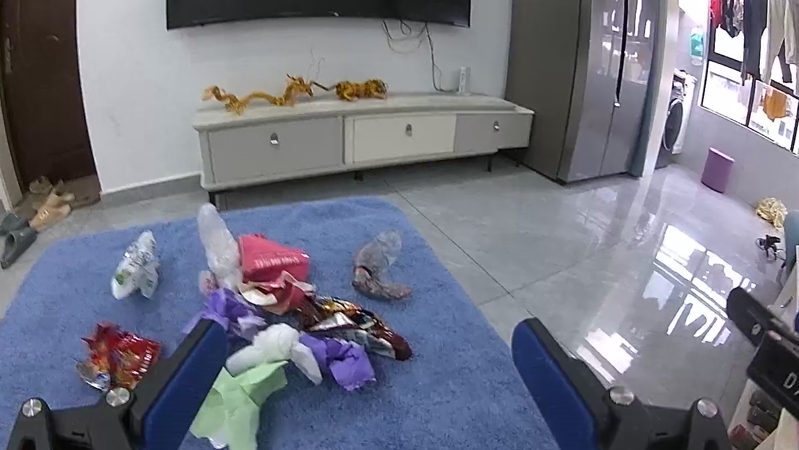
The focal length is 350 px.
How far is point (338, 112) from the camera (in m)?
1.480
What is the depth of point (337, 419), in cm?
23.3
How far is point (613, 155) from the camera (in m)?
1.936
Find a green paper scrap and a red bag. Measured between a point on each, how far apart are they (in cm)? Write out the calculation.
Green paper scrap: pixel (229, 414), depth ≈ 19.6 cm
Red bag: pixel (264, 261), depth ≈ 34.4 cm
Difference across the image ≈ 8.8 cm
Depth difference = 34.4 − 19.6 = 14.8 cm
Total distance = √(difference across the image² + depth difference²) = √(8.8² + 14.8²) = 17.2 cm
